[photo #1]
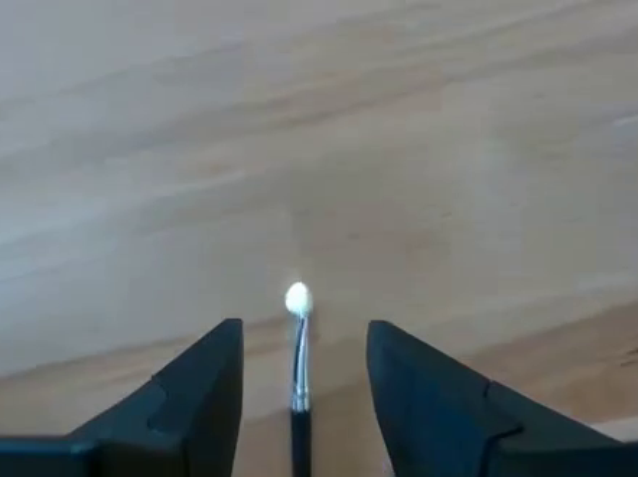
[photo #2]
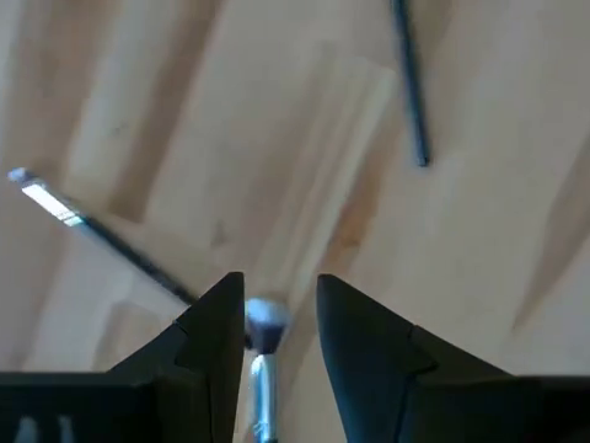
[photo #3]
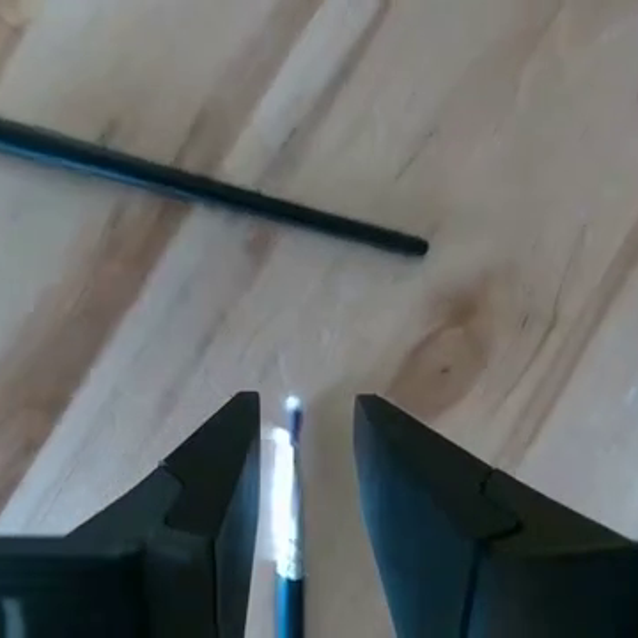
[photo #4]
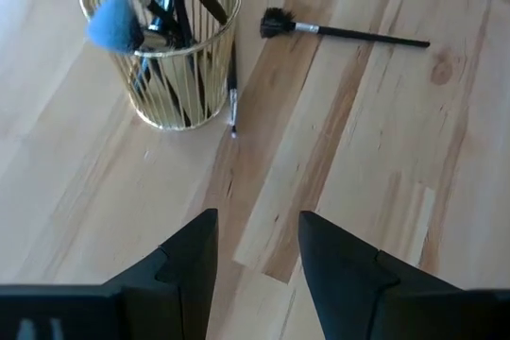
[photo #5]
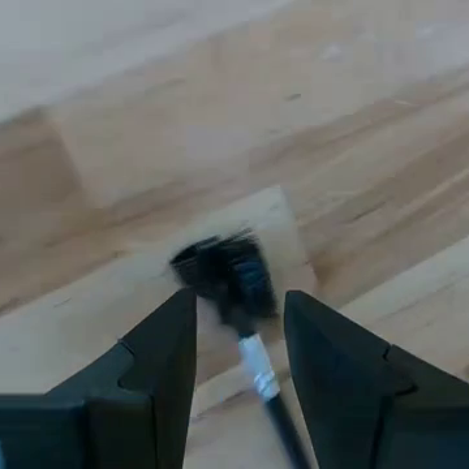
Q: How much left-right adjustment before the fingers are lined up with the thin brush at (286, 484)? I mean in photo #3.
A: left by 6mm
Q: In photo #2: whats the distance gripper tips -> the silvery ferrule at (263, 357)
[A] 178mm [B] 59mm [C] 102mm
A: C
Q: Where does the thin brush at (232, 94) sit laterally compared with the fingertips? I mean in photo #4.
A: left by 14mm
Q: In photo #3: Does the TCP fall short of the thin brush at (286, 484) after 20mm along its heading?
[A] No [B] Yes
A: A
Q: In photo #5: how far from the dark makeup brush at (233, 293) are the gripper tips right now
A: 11mm
